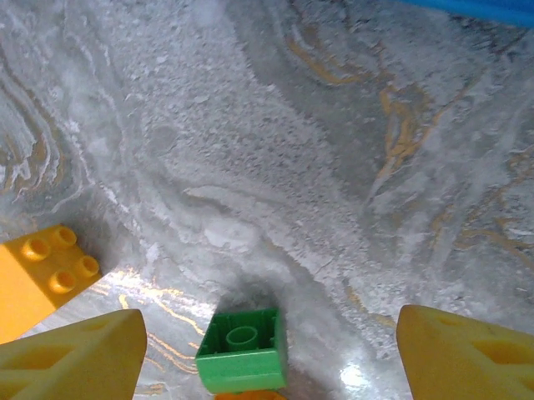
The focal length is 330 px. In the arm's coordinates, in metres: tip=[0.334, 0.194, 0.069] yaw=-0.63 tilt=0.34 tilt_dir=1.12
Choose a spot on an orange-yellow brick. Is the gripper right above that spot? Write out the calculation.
Orange-yellow brick: pixel (45, 270)
Where the gripper would land: (278, 266)
Offset right in the picture ≈ -0.089 m
Offset up in the picture ≈ 0.007 m
Picture right, in the arm's axes = (cos(yaw), sin(yaw)) = (cos(-0.63), sin(-0.63)) = (0.808, -0.589)
Picture up, in the arm's axes = (-sin(yaw), cos(yaw)) = (0.589, 0.808)
Move = offset right × picture right + offset up × picture up = -0.089 × (0.808, -0.589) + 0.007 × (0.589, 0.808) = (-0.068, 0.058) m
Target = tip + move = (0.334, 0.194) + (-0.068, 0.058) = (0.266, 0.252) m
Length of the move = √((-0.068)² + 0.058²) = 0.089 m
Lined up (within 0.02 m)? 0.089 ≥ 0.02, so no
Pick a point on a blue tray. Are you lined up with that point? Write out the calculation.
Blue tray: pixel (503, 14)
Where the gripper would land: (278, 266)
Offset right in the picture ≈ 0.089 m
Offset up in the picture ≈ 0.102 m
Picture right, in the arm's axes = (cos(yaw), sin(yaw)) = (cos(-0.63), sin(-0.63)) = (0.808, -0.589)
Picture up, in the arm's axes = (-sin(yaw), cos(yaw)) = (0.589, 0.808)
Move = offset right × picture right + offset up × picture up = 0.089 × (0.808, -0.589) + 0.102 × (0.589, 0.808) = (0.132, 0.030) m
Target = tip + move = (0.334, 0.194) + (0.132, 0.030) = (0.466, 0.224) m
Length of the move = √(0.132² + 0.030²) = 0.135 m
Lined up (within 0.02 m)? 0.135 ≥ 0.02, so no
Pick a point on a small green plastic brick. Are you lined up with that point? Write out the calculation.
Small green plastic brick: pixel (242, 356)
Where the gripper would land: (278, 266)
Offset right in the picture ≈ -0.013 m
Offset up in the picture ≈ -0.025 m
Picture right, in the arm's axes = (cos(yaw), sin(yaw)) = (cos(-0.63), sin(-0.63)) = (0.808, -0.589)
Picture up, in the arm's axes = (-sin(yaw), cos(yaw)) = (0.589, 0.808)
Move = offset right × picture right + offset up × picture up = -0.013 × (0.808, -0.589) + (-0.025) × (0.589, 0.808) = (-0.025, -0.013) m
Target = tip + move = (0.334, 0.194) + (-0.025, -0.013) = (0.309, 0.181) m
Length of the move = √((-0.025)² + (-0.013)²) = 0.028 m
Lined up (within 0.02 m)? 0.028 ≥ 0.02, so no
